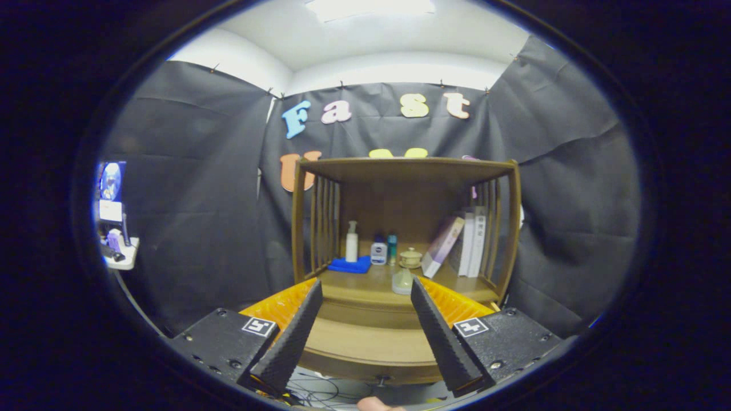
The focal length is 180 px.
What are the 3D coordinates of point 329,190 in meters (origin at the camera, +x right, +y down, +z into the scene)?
(-0.143, -0.070, 0.633)

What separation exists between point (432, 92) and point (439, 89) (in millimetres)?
87

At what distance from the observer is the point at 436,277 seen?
52.6 cm

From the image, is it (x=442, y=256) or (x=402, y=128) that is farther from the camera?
(x=402, y=128)

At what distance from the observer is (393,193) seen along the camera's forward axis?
71.5 cm

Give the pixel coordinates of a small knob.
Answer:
[381, 378]

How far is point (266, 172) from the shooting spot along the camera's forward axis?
1.12 metres

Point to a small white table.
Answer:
(121, 257)

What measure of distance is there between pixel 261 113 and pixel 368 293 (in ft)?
5.17

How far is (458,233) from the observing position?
516 mm

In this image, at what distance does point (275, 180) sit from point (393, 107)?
3.308ft

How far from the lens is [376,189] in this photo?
0.73m

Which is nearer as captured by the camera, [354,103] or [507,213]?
[507,213]

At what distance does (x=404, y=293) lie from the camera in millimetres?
411

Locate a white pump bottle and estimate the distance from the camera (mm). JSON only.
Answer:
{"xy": [352, 242], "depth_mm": 696}

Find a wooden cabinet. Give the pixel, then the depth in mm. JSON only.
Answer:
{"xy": [402, 171], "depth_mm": 490}

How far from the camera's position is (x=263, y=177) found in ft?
3.70

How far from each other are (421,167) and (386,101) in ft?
3.42

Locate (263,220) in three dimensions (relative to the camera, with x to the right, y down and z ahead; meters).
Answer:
(-0.743, 0.099, 1.119)

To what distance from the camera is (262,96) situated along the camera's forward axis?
1.06m

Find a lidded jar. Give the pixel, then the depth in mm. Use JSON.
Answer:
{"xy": [410, 258], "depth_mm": 627}

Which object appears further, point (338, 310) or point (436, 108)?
point (436, 108)
